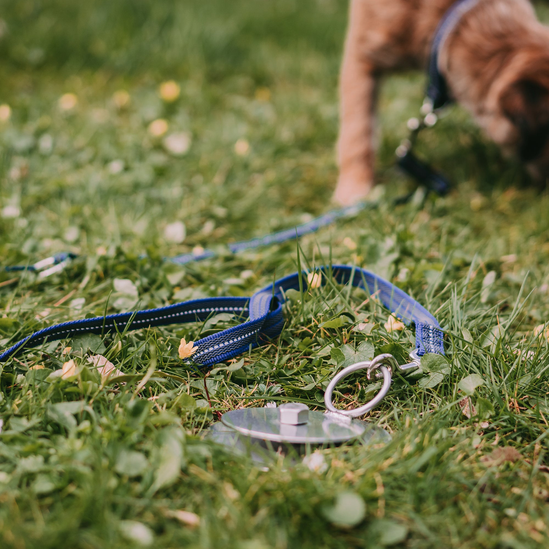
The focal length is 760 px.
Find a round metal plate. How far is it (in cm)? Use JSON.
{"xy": [292, 433], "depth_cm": 44.0}
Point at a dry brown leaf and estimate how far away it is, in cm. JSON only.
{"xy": [501, 455], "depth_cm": 44.4}
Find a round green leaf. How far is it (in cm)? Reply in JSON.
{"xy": [346, 510], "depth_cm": 39.5}
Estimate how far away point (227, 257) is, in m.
0.658
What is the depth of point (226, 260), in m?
0.659
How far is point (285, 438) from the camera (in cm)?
43.1
